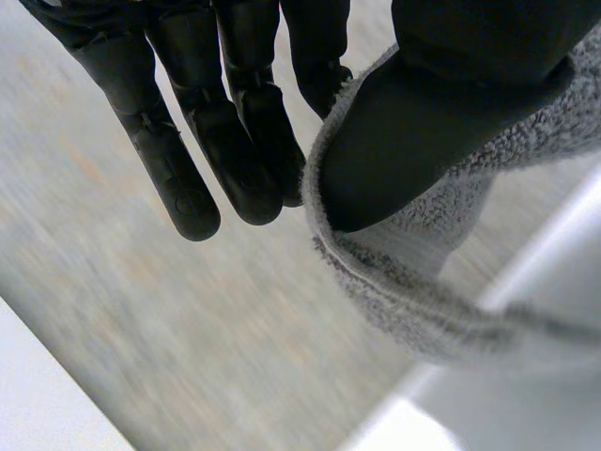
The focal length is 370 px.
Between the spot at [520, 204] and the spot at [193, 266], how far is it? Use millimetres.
542 millimeters

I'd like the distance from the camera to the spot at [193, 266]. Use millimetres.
570 millimeters

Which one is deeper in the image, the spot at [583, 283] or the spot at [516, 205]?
the spot at [516, 205]

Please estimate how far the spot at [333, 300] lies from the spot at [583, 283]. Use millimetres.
319 millimeters

